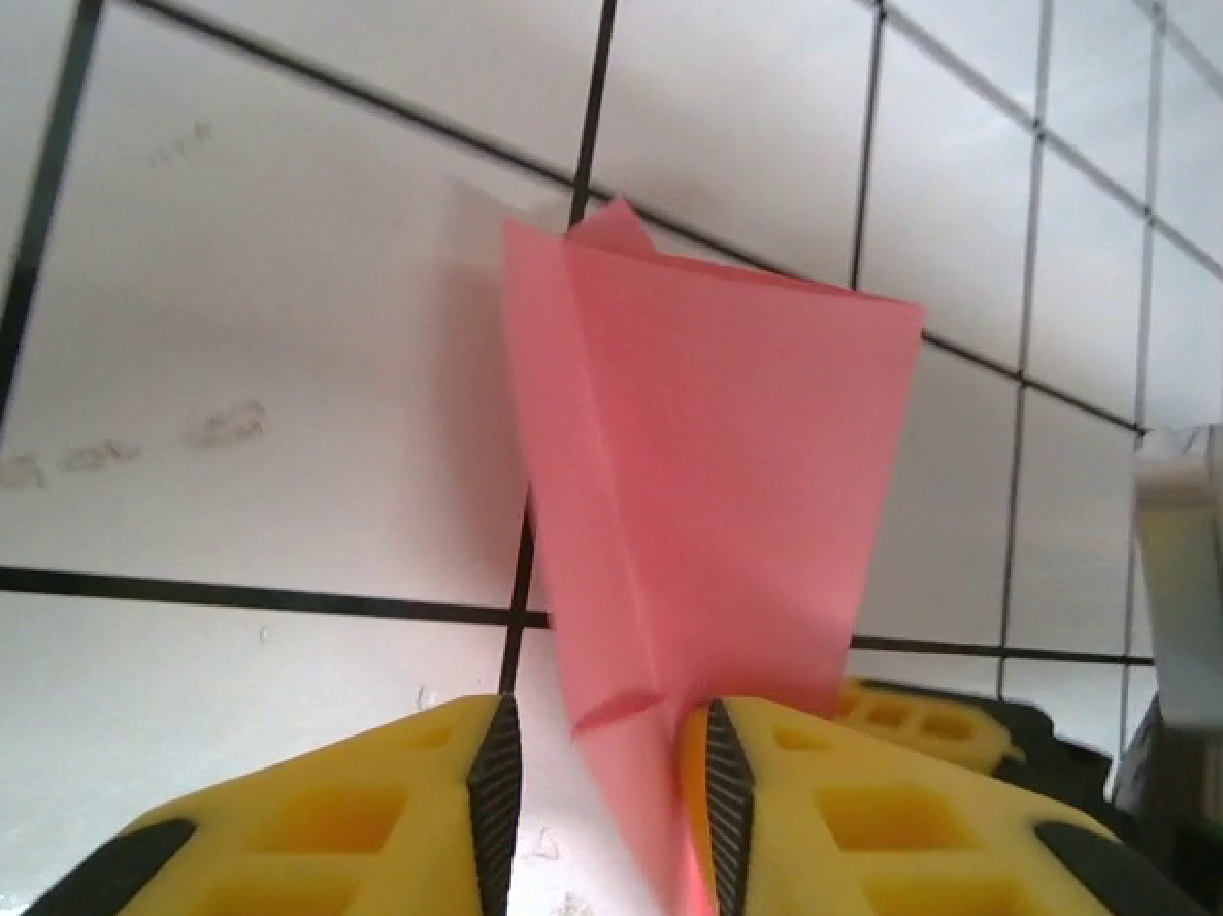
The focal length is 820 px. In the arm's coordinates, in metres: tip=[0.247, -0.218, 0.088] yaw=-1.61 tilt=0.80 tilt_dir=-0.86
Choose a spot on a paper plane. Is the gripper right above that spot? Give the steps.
Paper plane: at (731, 454)
Going straight down, the gripper lands at: (364, 627)
Offset right in the image ≈ 0.053 m
Offset up in the image ≈ 0.033 m
Image right, in the arm's axes = (cos(yaw), sin(yaw)) = (cos(-1.61), sin(-1.61)) = (-0.039, -0.999)
Image up, in the arm's axes = (-sin(yaw), cos(yaw)) = (0.999, -0.039)
Move = offset right * image right + offset up * image up = 0.053 * (-0.039, -0.999) + 0.033 * (0.999, -0.039) = (0.031, -0.054) m
Target = tip + move = (0.247, -0.218) + (0.031, -0.054) = (0.278, -0.272) m
Distance to move = sqrt(0.031^2 + (-0.054)^2) = 0.062 m
Lined up (within 0.02 m)? 0.062 >= 0.02, so no
